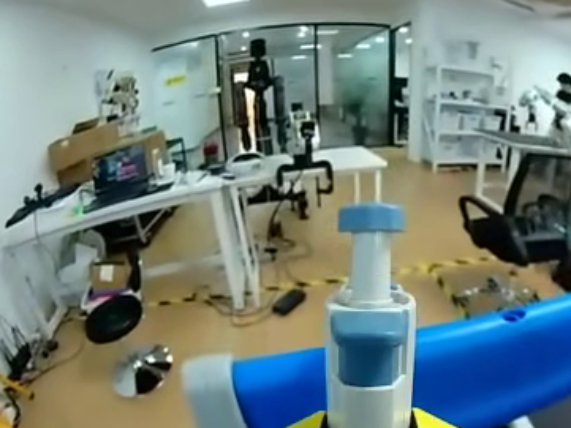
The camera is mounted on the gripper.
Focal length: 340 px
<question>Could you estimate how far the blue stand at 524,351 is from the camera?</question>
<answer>About 12.0 centimeters</answer>
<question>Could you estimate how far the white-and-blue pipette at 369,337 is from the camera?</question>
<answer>About 7.4 centimeters</answer>
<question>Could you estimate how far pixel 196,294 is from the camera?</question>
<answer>About 209.8 centimeters</answer>
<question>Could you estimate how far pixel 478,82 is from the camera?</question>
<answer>About 395.4 centimeters</answer>
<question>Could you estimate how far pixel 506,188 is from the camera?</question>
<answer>About 332.5 centimeters</answer>
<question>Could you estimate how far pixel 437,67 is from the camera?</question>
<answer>About 378.7 centimeters</answer>
